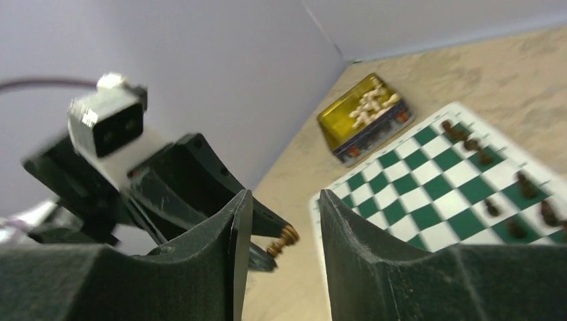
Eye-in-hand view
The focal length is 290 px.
(1) I need the approach-axis distance from the fingertips to the board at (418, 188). Report lengths in cm.
Solution: about 17.1 cm
(2) distance from fingertips to the small brown pawn at (516, 231) (cm)?
Solution: about 31.2 cm
(3) Can you confirm the board lies to the right of the end effector?
Solution: yep
